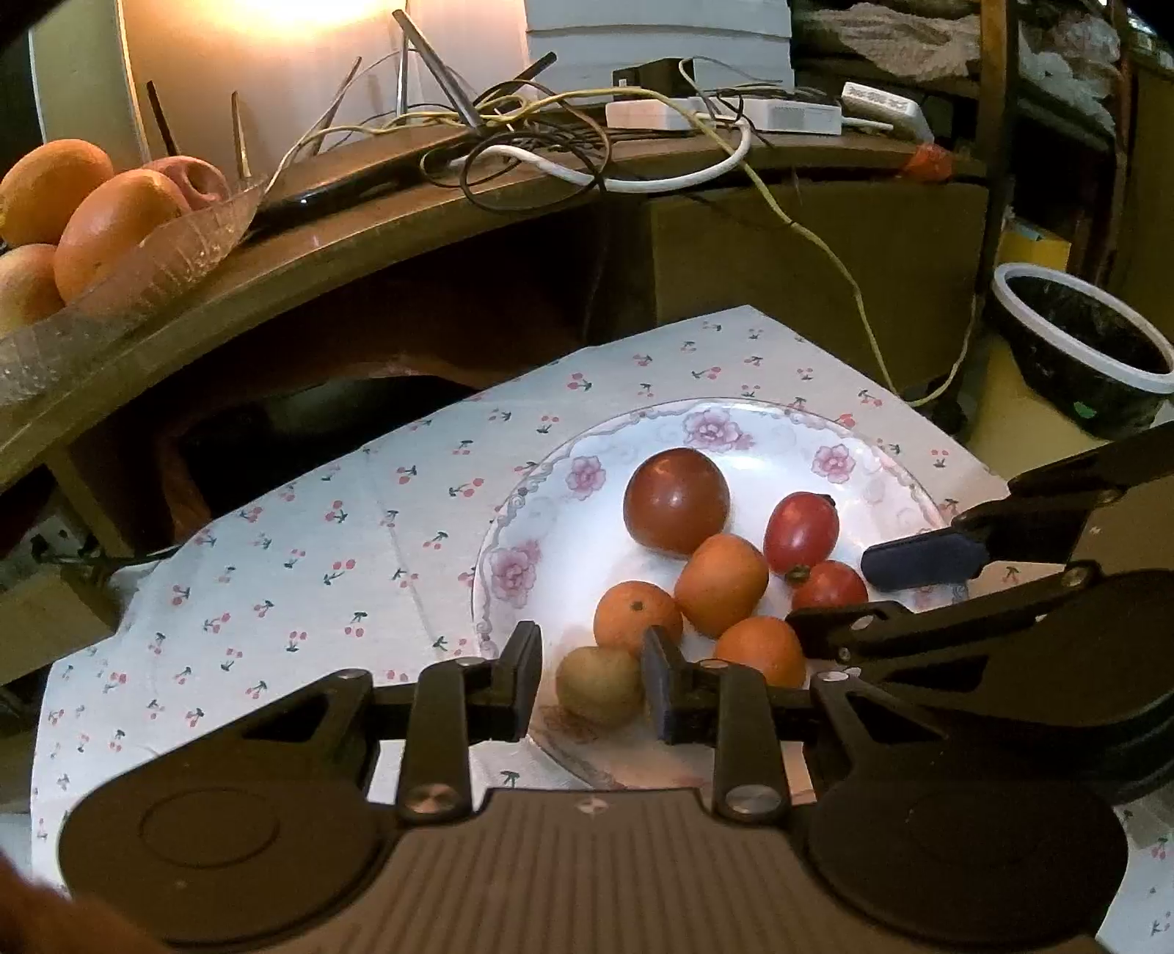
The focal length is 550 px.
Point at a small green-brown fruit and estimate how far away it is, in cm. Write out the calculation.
Position in the image: (600, 685)
Edges: (599, 647), (599, 729)
Span in pixels = 729 - 647 = 82 px
Real span ≈ 2.6 cm
Depth = focal length × real span / span in pixels = 550 × 2.6 / 82 = 17.4 cm
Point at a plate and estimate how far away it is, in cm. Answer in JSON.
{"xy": [514, 514], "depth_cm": 21.7}
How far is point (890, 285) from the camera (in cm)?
40.9
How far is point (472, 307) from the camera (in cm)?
38.3
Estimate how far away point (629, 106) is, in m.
0.437
